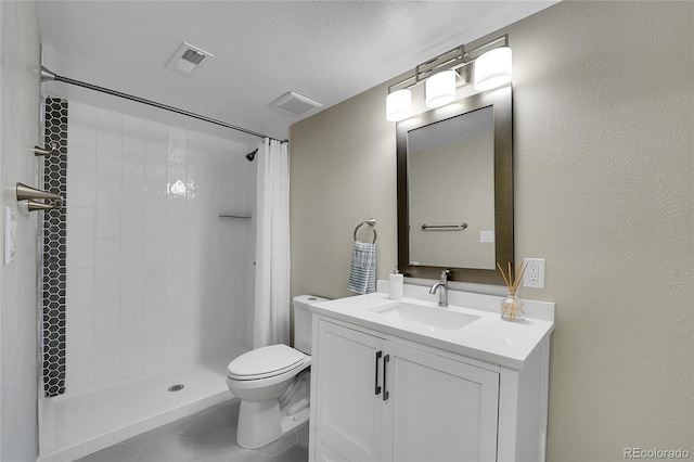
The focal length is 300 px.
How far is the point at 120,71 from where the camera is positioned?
1.75 metres

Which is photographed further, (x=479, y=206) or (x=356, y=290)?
(x=356, y=290)

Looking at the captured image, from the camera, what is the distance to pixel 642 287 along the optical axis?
1.05m

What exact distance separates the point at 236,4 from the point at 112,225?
6.45ft

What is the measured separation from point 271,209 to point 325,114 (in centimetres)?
85

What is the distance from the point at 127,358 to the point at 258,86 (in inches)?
91.9

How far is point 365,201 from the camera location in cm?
197

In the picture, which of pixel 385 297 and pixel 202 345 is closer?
pixel 385 297

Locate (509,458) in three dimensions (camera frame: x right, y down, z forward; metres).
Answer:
(0.46, 0.65, 0.86)

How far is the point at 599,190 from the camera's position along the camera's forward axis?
113cm

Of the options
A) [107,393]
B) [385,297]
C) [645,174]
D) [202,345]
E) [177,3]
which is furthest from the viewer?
[202,345]

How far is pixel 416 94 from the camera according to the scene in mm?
1722

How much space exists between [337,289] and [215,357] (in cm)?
157

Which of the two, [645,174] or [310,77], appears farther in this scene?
[310,77]

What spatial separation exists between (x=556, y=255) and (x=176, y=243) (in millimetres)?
2791

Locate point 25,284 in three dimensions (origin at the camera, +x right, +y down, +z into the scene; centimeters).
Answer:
(-105, 18, 98)

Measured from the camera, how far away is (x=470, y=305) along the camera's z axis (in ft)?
4.74

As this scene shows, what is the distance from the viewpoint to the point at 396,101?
168 cm

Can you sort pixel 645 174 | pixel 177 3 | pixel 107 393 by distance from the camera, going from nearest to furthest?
pixel 645 174 < pixel 177 3 < pixel 107 393

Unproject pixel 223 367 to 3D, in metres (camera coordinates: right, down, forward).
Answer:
(-1.08, 1.20, 2.63)

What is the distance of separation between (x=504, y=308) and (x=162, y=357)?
2710mm

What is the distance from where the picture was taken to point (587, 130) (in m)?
1.17

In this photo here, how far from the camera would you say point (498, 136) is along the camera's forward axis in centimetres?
139
